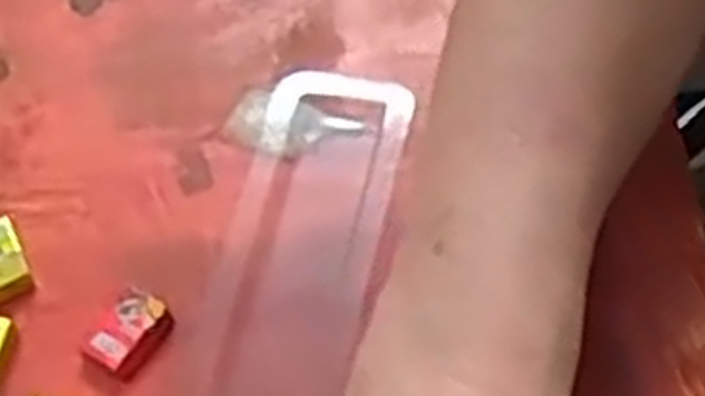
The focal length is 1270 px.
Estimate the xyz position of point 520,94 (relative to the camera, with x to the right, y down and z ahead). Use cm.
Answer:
(4.4, -2.7, 32.9)

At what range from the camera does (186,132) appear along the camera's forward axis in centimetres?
43.4

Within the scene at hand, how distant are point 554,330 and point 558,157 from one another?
0.153 feet

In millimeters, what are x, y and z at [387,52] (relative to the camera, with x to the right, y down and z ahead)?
(12, -50, 440)

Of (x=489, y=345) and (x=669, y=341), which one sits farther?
(x=669, y=341)

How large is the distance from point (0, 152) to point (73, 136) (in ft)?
0.08

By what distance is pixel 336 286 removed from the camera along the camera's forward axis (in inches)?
15.23

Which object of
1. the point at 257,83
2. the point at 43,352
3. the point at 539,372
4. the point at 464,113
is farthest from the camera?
the point at 257,83

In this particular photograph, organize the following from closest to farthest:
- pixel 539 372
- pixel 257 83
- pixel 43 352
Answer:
pixel 539 372 < pixel 43 352 < pixel 257 83

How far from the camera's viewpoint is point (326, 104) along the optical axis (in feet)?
1.39

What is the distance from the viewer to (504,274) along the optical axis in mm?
304

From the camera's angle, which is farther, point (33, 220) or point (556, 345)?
point (33, 220)

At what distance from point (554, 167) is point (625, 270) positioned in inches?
3.15

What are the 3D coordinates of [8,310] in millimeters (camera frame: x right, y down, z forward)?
(-106, 35, 402)

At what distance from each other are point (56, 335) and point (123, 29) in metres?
0.12

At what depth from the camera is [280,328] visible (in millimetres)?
381

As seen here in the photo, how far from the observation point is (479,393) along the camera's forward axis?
28.8cm

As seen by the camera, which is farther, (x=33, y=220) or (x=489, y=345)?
(x=33, y=220)

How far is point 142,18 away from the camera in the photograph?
465 millimetres

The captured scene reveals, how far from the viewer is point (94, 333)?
1.280 ft

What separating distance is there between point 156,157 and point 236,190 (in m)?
0.03

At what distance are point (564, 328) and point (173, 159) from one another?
174 mm

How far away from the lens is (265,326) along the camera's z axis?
38.2 cm
